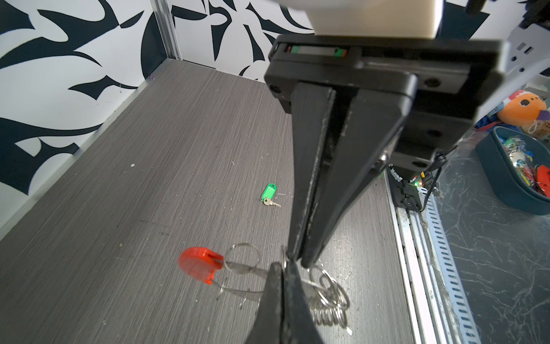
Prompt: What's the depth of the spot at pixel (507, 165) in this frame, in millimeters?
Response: roughly 531 mm

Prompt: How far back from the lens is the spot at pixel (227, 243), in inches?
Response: roughly 14.4 in

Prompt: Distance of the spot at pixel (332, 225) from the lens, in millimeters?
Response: roughly 90 mm

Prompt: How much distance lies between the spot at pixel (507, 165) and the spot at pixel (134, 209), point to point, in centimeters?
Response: roughly 92.9 cm

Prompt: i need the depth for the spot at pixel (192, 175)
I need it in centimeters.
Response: roughly 42.9 cm

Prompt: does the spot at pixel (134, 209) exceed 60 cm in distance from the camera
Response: no

